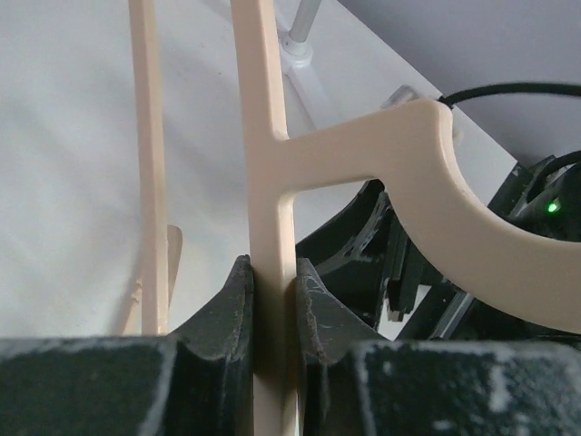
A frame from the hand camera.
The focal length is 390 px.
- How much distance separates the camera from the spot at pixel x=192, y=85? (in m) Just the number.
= 0.506
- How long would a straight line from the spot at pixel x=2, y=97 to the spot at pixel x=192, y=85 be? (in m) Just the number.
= 0.217
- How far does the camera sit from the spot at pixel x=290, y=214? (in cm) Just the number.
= 12.6
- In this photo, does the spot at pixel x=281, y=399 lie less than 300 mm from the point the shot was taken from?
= Yep.
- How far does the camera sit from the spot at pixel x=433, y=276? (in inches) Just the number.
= 10.7
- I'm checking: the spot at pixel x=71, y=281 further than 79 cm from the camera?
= Nope.
